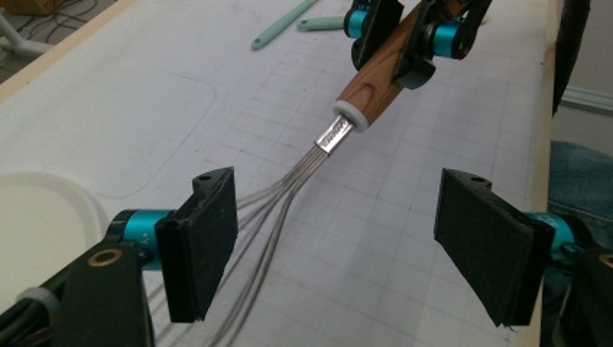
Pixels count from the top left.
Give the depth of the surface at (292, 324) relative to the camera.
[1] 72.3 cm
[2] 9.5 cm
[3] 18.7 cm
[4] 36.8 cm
3
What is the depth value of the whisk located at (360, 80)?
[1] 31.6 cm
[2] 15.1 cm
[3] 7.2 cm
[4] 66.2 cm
2
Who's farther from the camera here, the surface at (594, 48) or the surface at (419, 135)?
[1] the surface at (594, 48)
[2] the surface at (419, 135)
1
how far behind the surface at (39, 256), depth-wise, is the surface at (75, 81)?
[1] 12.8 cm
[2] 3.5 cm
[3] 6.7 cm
1
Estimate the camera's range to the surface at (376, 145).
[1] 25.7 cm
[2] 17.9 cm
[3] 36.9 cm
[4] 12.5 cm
1
